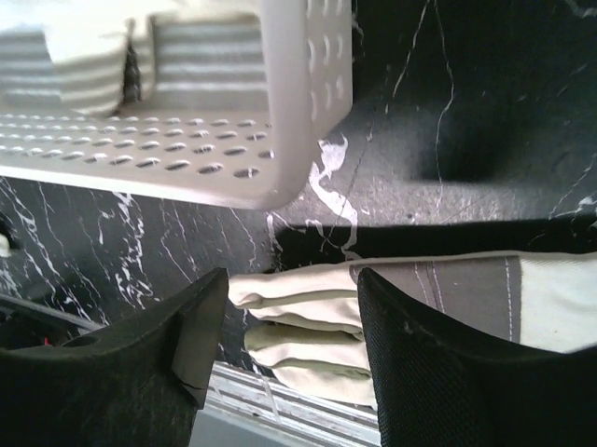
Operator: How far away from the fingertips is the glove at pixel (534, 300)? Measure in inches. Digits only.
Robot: 4.4
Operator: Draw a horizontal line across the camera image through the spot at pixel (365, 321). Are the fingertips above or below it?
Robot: above
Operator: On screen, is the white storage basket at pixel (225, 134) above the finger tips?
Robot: yes
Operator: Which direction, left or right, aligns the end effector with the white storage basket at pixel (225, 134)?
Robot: left
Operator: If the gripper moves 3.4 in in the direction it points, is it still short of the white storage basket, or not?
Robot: no
